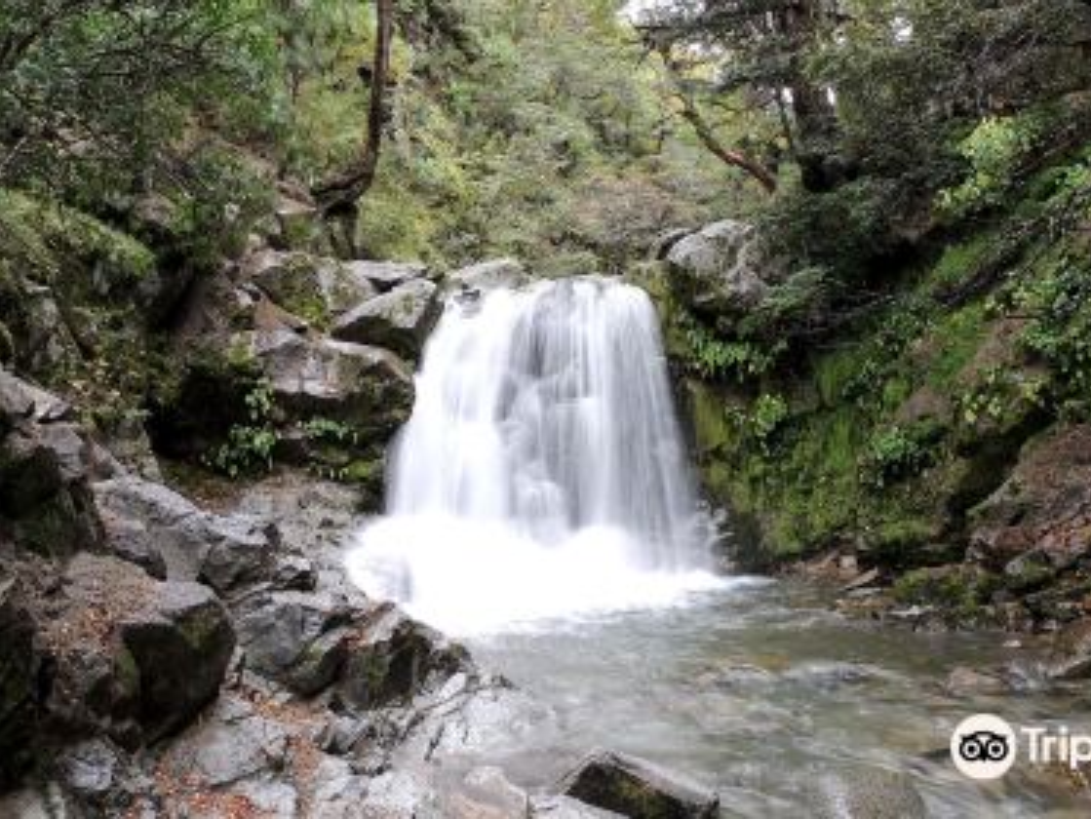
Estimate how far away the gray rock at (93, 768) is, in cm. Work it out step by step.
Opposite edges: (57, 763), (121, 763)
True size ≈ 28.0 cm
Apparent size = 121 − 57 = 64 px
Focal length ≈ 1020 px
Depth = focal length × true size / apparent size = 1020 × 28.0 / 64 = 446.2 cm
